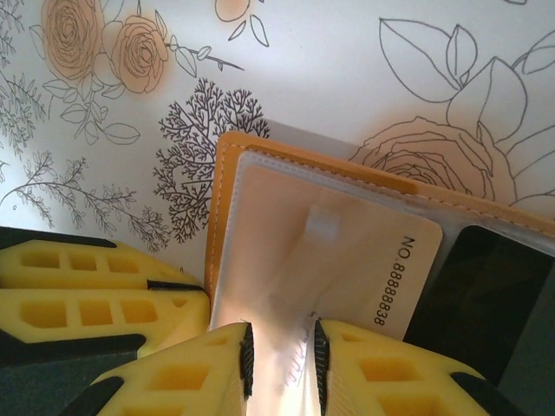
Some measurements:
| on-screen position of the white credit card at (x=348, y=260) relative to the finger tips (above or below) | above |
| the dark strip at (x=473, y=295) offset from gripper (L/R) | right by 4 cm |
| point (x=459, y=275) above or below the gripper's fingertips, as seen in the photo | above |
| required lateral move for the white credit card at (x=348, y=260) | right |
